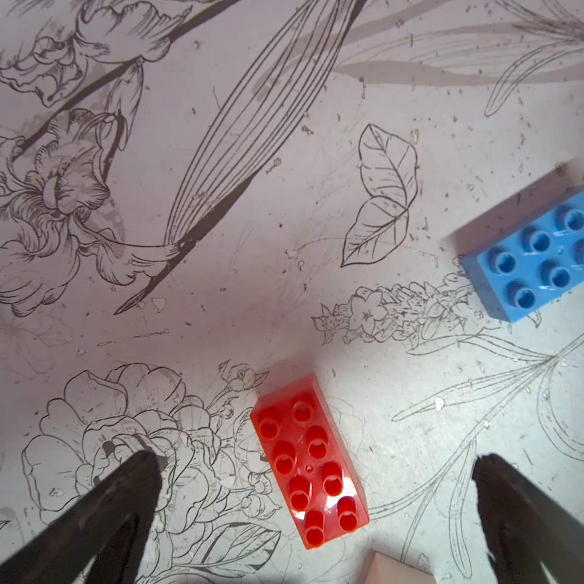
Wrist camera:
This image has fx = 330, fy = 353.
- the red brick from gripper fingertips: 2 inches
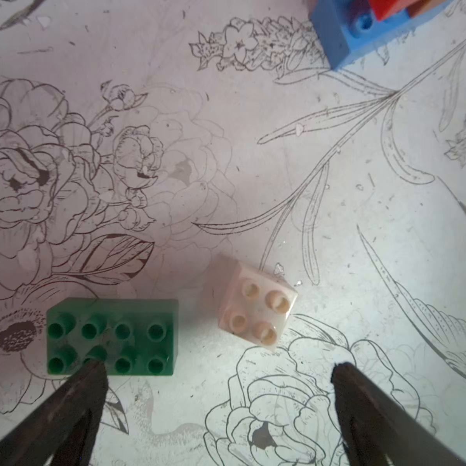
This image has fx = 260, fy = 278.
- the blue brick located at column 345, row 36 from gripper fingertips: 6 inches
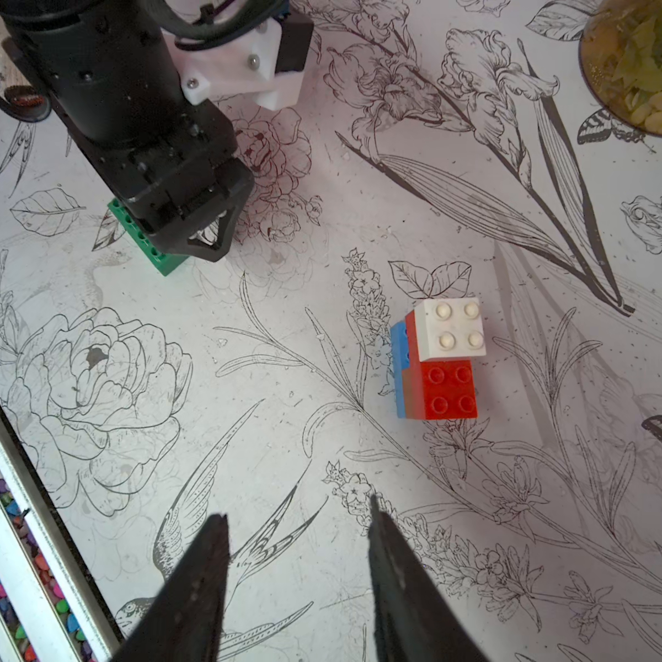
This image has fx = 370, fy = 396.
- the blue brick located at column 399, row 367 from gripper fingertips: 7 inches
